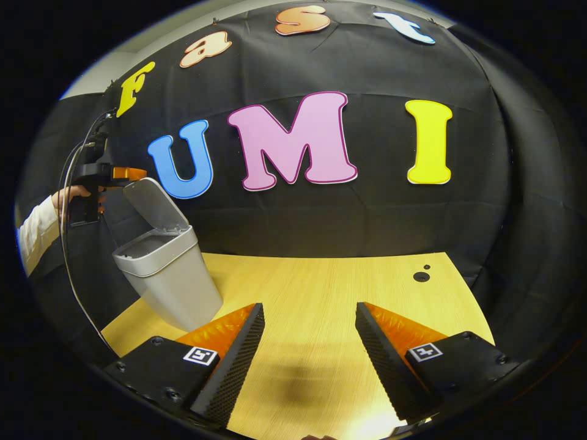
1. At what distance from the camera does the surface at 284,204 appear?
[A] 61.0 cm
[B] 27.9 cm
[A]
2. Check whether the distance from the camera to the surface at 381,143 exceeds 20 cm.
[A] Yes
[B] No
[A]
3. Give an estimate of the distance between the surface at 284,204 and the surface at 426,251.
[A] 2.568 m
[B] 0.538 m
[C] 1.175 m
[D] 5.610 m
[B]
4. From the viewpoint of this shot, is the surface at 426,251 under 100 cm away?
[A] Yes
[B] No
[A]
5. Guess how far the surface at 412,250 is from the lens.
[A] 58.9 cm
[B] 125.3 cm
[A]
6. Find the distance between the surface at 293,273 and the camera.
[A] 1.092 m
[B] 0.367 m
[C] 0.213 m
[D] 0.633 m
[D]
